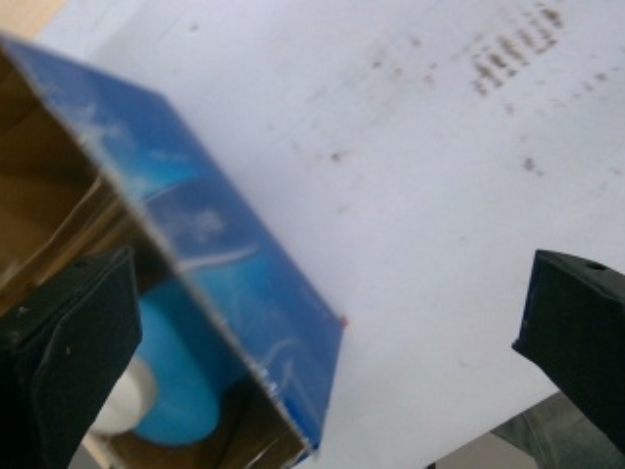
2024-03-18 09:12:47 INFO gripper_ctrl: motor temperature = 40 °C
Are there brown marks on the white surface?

Yes, there are brown marks on the white surface.

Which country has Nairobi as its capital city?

Kenya

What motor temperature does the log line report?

The log line reports a motor temperature of 40 °C.

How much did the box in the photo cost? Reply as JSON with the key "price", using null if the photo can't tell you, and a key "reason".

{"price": null, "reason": "The photo does not show what the box cost."}

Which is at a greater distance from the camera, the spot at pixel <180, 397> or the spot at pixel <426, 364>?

The spot at pixel <426, 364>.

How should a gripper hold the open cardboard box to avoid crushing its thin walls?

Gently, with light pressure

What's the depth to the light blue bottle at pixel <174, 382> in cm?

19.4 centimeters.

